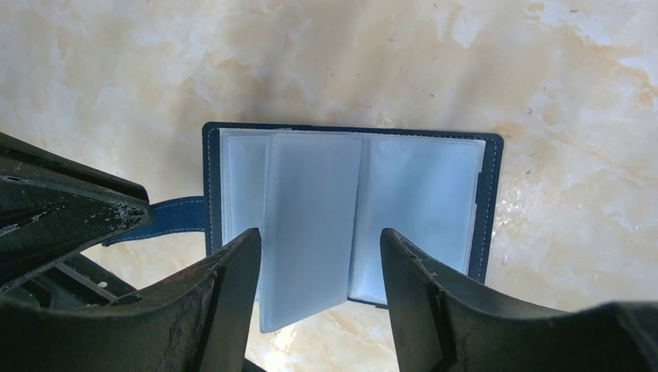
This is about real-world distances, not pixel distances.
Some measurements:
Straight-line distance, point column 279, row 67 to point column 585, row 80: 15.5 cm.
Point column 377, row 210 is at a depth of 18.8 cm.
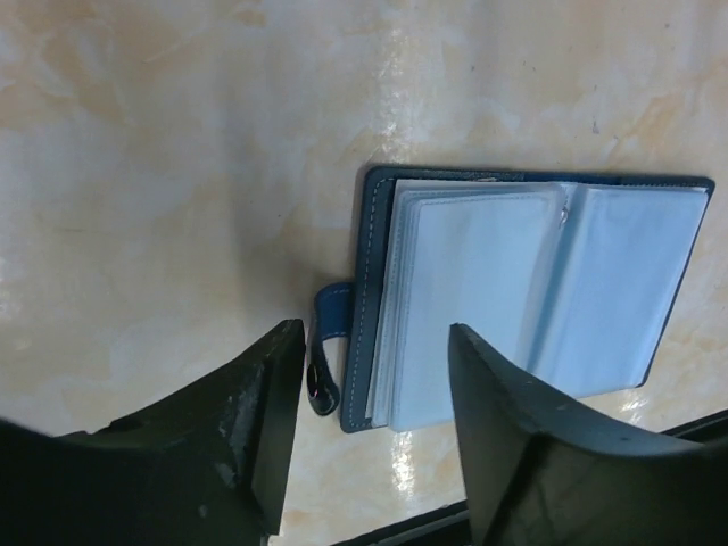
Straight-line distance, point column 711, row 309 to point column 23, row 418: 29.8 cm.
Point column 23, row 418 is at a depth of 15.1 cm.
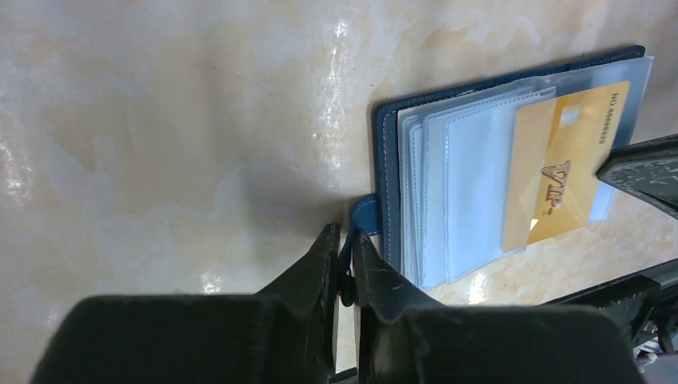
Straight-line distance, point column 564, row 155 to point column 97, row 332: 18.7 cm.
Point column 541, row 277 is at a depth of 24.7 cm.
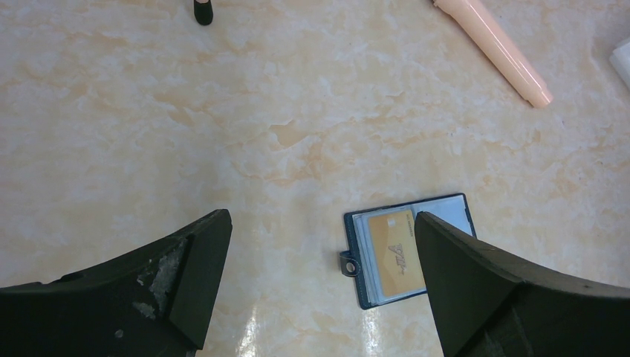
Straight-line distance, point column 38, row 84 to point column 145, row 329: 34.7 cm.
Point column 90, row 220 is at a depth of 29.6 cm.
